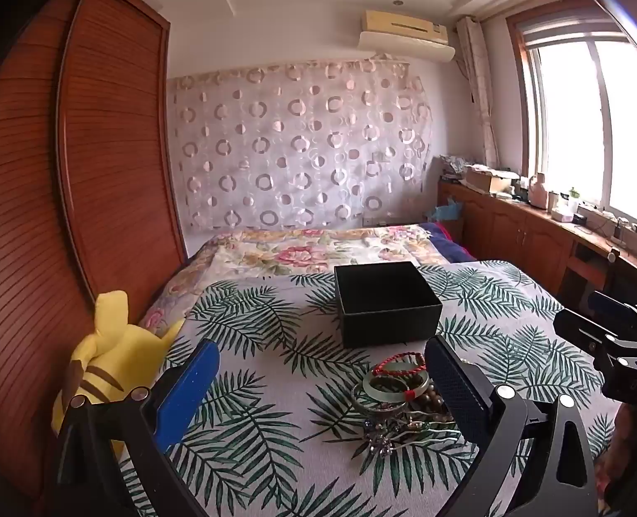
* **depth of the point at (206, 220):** 2.2 m
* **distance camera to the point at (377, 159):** 2.1 m
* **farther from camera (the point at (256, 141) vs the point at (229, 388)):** the point at (256, 141)
